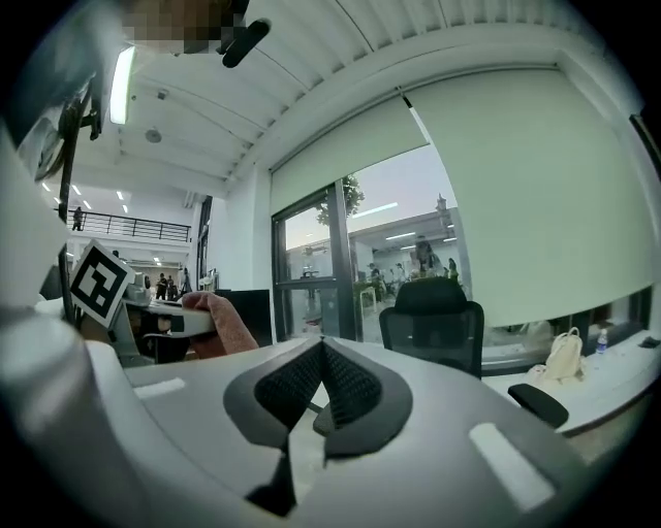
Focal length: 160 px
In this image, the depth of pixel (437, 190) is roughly 0.821 metres.
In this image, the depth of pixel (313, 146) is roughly 1.443 metres.
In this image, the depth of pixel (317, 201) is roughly 1.466 metres.
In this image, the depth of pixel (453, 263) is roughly 0.791 metres.
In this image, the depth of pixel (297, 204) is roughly 1.567 metres.
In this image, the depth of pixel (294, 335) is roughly 1.676 metres.
